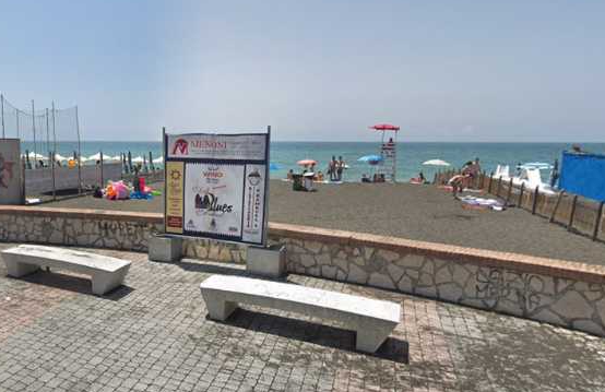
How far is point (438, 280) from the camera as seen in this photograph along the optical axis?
6.67 m

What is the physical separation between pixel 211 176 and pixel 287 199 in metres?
12.7

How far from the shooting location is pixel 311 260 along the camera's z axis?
753cm

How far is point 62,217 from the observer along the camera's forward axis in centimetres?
882

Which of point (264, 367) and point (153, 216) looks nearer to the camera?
point (264, 367)

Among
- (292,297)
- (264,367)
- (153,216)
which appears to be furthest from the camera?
(153,216)

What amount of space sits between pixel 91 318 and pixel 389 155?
28.0m

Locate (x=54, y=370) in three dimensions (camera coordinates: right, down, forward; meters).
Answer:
(-2.63, 1.85, 4.13)

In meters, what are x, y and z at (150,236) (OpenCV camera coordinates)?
(-3.18, 0.85, 8.38)

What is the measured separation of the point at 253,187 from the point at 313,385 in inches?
162

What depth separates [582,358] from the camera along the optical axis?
509 centimetres

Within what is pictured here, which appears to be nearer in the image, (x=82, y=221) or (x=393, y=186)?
(x=82, y=221)

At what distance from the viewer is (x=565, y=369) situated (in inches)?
190

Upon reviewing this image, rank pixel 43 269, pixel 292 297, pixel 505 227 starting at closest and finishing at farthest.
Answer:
pixel 292 297 < pixel 43 269 < pixel 505 227

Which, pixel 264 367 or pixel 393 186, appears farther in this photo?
pixel 393 186

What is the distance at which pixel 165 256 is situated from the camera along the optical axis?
8045 millimetres

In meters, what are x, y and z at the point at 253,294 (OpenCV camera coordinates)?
(-0.65, 1.30, 5.37)

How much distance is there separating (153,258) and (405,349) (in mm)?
5258

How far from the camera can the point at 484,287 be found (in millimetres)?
6370

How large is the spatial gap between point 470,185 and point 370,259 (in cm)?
2176

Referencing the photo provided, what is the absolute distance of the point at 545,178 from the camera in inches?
1796

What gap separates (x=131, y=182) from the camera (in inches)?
1063

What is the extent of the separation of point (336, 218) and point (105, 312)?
33.0ft
